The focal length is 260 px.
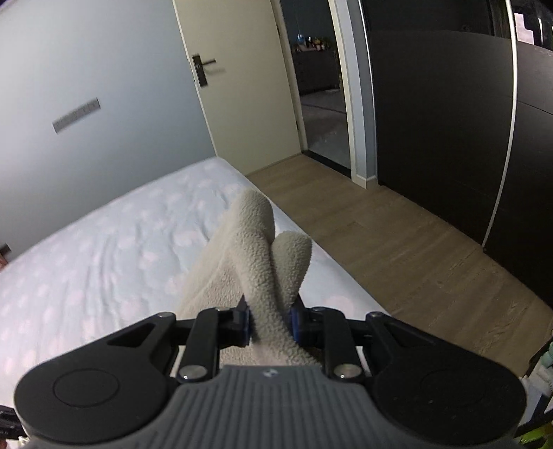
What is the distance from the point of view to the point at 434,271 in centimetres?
104.5

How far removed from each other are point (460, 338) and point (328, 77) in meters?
5.107

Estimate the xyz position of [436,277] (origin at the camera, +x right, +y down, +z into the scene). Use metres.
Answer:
(0.725, 0.234, 1.019)

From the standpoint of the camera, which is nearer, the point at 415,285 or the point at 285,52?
the point at 415,285

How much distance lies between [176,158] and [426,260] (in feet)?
5.765

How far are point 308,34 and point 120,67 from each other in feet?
13.123

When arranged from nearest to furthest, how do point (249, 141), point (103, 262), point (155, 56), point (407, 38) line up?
point (103, 262) < point (407, 38) < point (155, 56) < point (249, 141)

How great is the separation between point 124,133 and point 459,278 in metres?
2.212

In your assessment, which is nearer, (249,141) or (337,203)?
(337,203)

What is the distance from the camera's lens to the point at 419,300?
958 mm

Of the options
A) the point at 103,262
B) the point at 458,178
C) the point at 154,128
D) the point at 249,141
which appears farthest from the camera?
the point at 249,141

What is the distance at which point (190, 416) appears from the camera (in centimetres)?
4.2

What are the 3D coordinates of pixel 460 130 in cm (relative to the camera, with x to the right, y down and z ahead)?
(83.3, -43.1, 92.7)

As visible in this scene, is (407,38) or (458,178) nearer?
(407,38)

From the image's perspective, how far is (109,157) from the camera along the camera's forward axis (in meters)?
1.626

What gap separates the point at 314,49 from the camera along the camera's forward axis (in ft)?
13.839

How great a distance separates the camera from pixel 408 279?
1.052 metres

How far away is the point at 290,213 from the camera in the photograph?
160.9 centimetres

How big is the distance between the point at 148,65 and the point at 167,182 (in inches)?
39.54

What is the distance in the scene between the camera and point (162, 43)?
136.9cm

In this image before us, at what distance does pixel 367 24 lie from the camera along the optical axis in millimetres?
1032

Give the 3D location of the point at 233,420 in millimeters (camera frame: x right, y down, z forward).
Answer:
(-9, 40, 42)

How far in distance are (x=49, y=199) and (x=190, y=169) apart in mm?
1406
